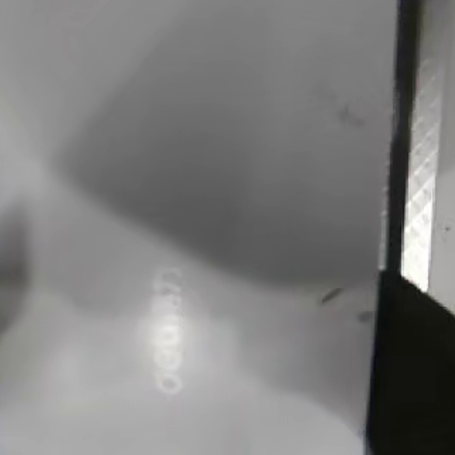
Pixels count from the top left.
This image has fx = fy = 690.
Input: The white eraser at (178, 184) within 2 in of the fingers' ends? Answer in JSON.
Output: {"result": true}
